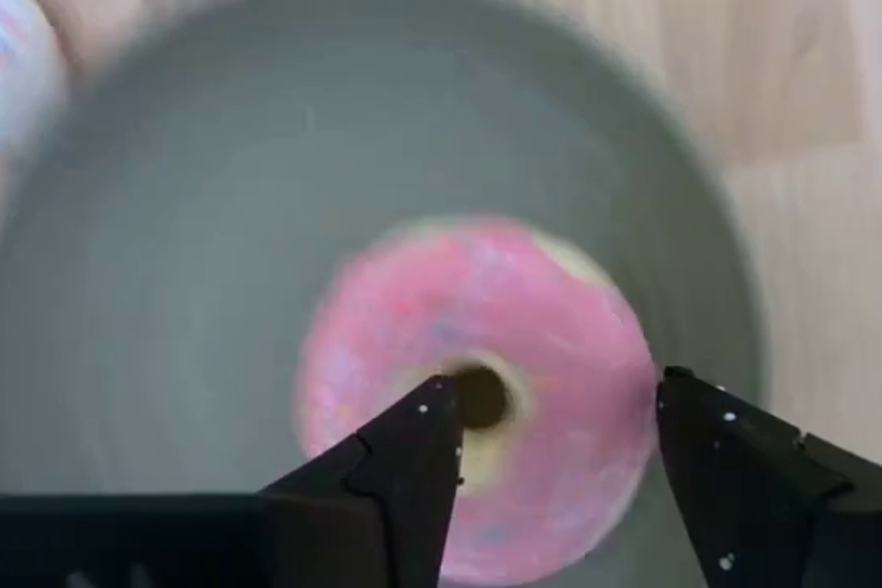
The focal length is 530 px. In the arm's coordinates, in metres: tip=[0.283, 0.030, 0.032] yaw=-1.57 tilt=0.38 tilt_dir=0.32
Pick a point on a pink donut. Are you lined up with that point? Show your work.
Pink donut: pixel (472, 392)
Going straight down, the gripper lands at: (561, 381)
Gap right in the image ≈ -0.020 m
Gap up in the image ≈ -0.003 m
Image right, in the arm's axes = (cos(yaw), sin(yaw)) = (cos(-1.57), sin(-1.57)) = (0.001, -1.000)
Image up, in the arm's axes = (-sin(yaw), cos(yaw)) = (1.000, 0.001)
Move = gap right · image right + gap up · image up = -0.020 · (0.001, -1.000) + (-0.003) · (1.000, 0.001) = (-0.003, 0.020) m
Goal = tip + move = (0.283, 0.030) + (-0.003, 0.020) = (0.280, 0.050) m
Distance to move = √((-0.003)² + 0.020²) = 0.02022 m
Lined up (within 0.02 m)? 0.02022 ≥ 0.02, so no
